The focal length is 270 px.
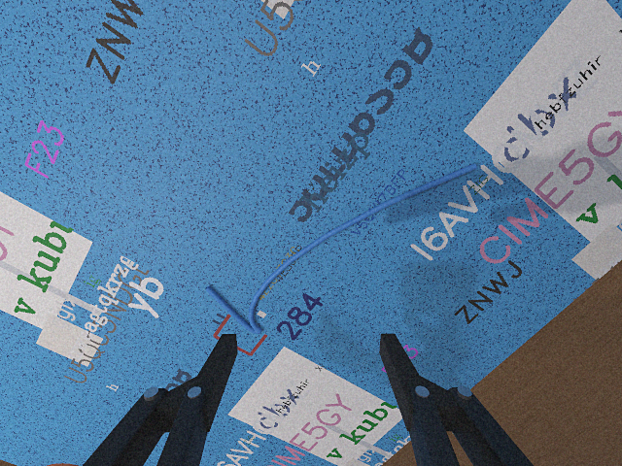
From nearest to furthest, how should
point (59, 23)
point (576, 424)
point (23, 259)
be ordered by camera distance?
point (59, 23) → point (23, 259) → point (576, 424)

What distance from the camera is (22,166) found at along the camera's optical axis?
0.224 metres

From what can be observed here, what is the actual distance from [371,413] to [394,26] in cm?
38.2

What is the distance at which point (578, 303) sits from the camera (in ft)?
4.511

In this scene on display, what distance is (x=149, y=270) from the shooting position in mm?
257

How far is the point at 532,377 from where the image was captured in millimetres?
1532

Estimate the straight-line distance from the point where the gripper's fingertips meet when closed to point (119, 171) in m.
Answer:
0.211

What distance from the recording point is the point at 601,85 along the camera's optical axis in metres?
0.211

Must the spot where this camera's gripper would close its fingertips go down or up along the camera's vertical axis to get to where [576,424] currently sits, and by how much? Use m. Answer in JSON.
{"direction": "down", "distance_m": 1.112}

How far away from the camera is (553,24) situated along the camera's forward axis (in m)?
0.197

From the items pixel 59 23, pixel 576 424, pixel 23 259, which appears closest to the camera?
pixel 59 23

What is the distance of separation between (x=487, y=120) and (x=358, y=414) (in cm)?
33.2

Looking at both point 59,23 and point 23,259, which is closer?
point 59,23

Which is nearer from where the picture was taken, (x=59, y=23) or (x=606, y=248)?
(x=59, y=23)

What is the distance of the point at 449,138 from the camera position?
222mm

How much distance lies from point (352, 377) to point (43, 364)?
332 millimetres

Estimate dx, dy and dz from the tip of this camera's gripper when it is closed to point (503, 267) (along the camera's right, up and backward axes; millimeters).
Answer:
(186, 21, -128)

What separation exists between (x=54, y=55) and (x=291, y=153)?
0.183 meters

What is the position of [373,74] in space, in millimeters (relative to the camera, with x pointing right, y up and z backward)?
(47, 120, -206)

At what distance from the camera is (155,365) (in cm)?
29.4

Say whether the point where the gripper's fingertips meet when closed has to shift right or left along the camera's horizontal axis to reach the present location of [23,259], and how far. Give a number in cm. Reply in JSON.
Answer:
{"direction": "left", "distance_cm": 26.2}

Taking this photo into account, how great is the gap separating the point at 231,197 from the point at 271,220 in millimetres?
39

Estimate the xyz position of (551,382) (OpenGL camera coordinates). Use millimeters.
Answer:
(1361, -850, -1548)

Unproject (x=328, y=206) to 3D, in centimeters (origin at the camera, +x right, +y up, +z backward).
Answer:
(1.6, 2.3, -23.9)

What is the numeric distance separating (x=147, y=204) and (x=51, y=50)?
123 millimetres

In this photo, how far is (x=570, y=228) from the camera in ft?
0.819
